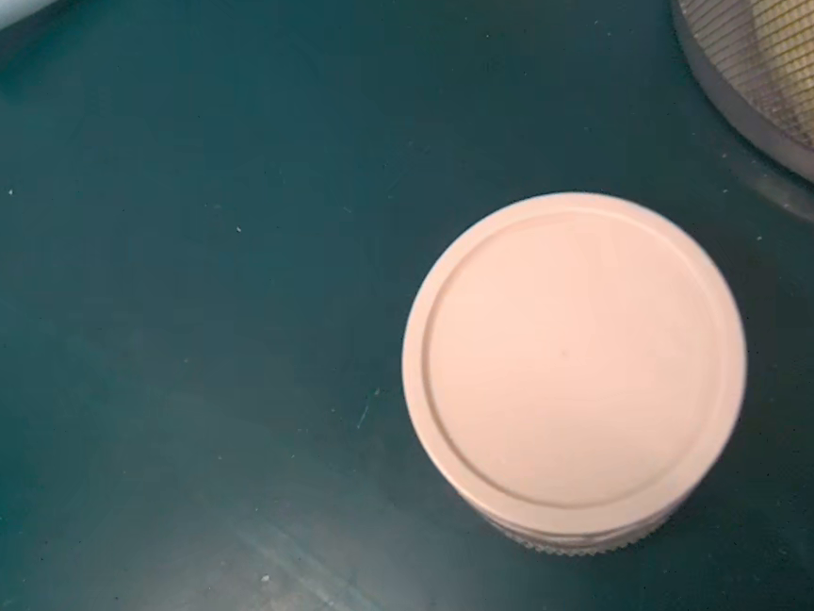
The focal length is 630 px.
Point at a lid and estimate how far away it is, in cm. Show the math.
Pixel: (575, 349)
Endpoints: (573, 193), (573, 535)
Apparent size = 535 - 193 = 342 px
True size ~ 7.9 cm
Depth = focal length * true size / apparent size = 630 * 7.9 / 342 = 14.6 cm
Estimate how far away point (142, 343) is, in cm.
27.2
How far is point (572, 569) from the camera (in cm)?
20.7
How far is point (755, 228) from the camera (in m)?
0.227
